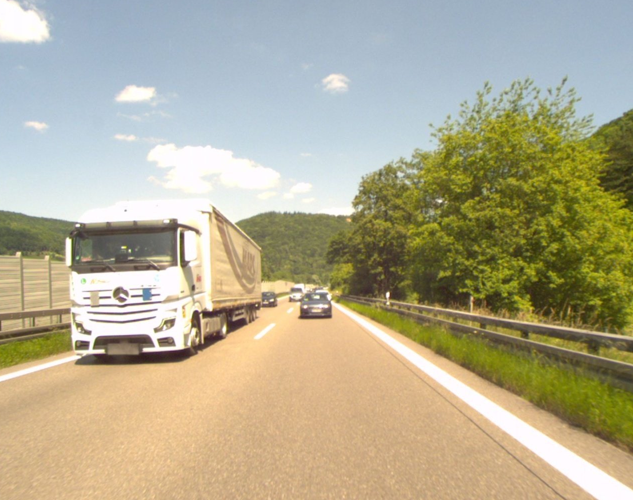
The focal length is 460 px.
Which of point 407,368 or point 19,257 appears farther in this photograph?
point 19,257

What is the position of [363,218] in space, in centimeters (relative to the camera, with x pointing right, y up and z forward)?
(488, 308, 4727)

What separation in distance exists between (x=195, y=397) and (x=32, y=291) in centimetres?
1611

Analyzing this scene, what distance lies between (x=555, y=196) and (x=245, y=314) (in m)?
13.9

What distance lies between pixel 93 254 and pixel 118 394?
4.85 m

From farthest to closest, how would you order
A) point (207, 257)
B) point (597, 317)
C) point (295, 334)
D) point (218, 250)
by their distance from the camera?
point (597, 317) → point (295, 334) → point (218, 250) → point (207, 257)

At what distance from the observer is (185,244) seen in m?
10.3

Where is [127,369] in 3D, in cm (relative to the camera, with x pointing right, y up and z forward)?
(-415, -265, 980)

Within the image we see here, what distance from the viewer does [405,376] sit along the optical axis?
8521 mm

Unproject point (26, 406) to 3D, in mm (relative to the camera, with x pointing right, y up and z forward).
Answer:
(-4422, -2396, 6740)

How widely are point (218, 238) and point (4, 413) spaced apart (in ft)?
26.8

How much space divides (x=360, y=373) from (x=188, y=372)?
11.8 feet

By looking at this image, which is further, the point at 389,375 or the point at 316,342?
the point at 316,342

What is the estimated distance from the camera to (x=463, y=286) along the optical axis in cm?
2050

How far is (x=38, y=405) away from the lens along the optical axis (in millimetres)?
6802

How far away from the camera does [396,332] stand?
1573 cm

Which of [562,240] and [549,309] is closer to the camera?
[562,240]

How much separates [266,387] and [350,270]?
166ft

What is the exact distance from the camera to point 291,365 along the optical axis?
9.75 metres

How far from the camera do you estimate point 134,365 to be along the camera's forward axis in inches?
406

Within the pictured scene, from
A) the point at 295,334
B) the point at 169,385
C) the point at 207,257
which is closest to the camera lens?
the point at 169,385

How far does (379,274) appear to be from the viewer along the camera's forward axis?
48052 millimetres

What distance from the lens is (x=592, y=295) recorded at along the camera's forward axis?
19.8 m
